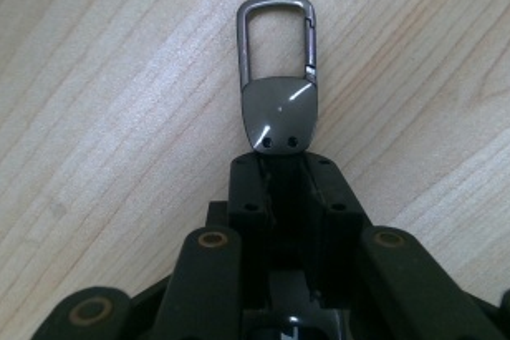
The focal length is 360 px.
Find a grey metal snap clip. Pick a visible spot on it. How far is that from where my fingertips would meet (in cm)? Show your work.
Where the fingertips would meet: pixel (274, 186), depth ≈ 11.4 cm
Grey metal snap clip: pixel (279, 98), depth ≈ 8.5 cm
Ahead = object depth - fingertip depth = 8.5 - 11.4 = -2.9 cm
Right of the fingertips ≈ -0.1 cm
Down from the fingertips ≈ -2.3 cm
Total distance = sqrt(ahead^2 + right^2 + down^2) = sqrt((-2.9)^2 + (-0.1)^2 + (-2.3)^2) = 3.7 cm
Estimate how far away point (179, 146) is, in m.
0.112
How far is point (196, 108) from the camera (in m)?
0.109
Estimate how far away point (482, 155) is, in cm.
10.8
